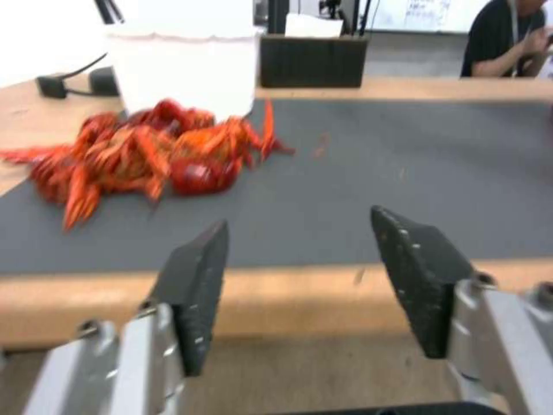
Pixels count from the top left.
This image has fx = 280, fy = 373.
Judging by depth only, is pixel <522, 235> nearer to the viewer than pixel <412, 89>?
Yes.
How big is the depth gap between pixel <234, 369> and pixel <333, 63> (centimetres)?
Around 40.9 centimetres.
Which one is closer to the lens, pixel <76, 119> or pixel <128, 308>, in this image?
Pixel <128, 308>.
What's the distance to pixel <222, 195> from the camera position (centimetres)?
Around 24.0 centimetres.
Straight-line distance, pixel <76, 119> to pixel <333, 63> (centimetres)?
Around 47.9 centimetres.
